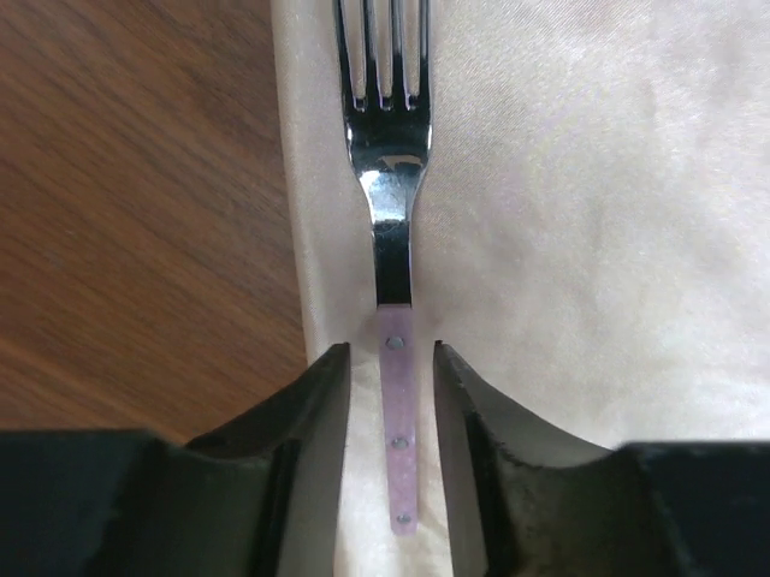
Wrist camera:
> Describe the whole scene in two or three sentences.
A metal fork with a pale purple handle lies on a light cream cloth, with its tines pointing toward the top of the view. The cloth covers part of a brown wooden surface, which shows on the left. Two dark gripper fingers reach in from the bottom, one on each side of the handle.
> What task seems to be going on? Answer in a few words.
Picking up or placing a fork
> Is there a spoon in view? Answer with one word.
No
